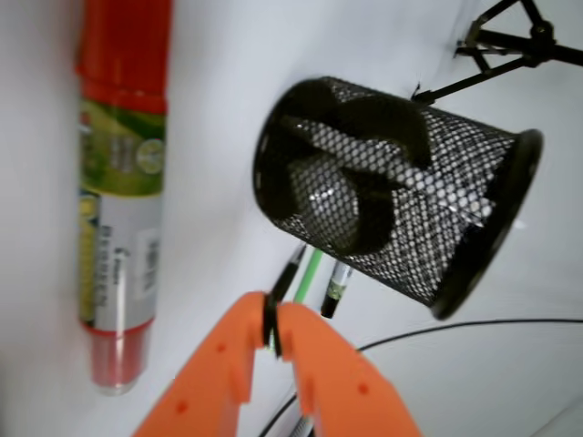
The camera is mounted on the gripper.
Operator: Which is farther out, point 190,106 or point 31,269?
Robot: point 190,106
Operator: How far apart are point 190,106 and point 18,157 in real space, point to point?
Robot: 51 mm
Operator: Let me check the distance from point 27,113 to point 31,269.
Robot: 42 mm
Operator: What's the camera-distance offset of point 472,201 beyond point 27,113?
Robot: 39 mm
Operator: Measure point 324,336 to point 472,201, straight line.
Robot: 71 mm
Operator: Give me the depth of point 324,336.
Robot: 79 mm
Operator: I'm trying to figure out if point 18,157 or point 81,310 is closer to the camera. Which?
Robot: point 18,157
